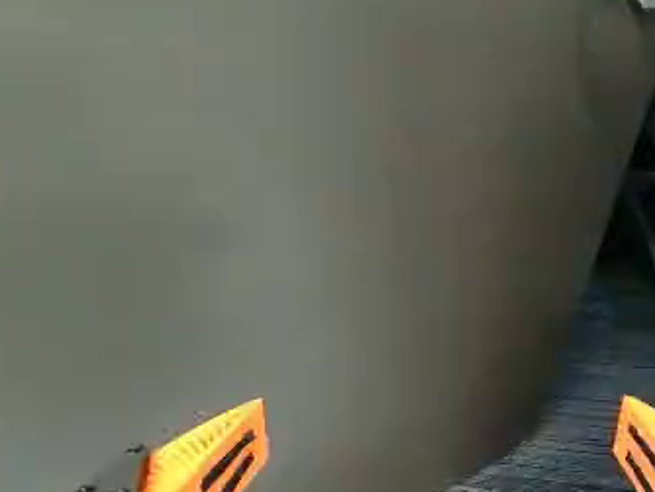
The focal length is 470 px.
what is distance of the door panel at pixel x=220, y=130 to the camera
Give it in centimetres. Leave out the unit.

49.1

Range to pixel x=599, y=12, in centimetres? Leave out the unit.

53.8

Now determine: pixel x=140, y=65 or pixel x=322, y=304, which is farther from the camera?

pixel x=322, y=304

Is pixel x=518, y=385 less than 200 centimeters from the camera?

yes

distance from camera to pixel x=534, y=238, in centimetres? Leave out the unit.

71.0

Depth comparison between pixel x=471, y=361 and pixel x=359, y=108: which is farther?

pixel x=471, y=361

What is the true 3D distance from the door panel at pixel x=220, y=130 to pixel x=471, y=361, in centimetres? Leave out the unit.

58.1

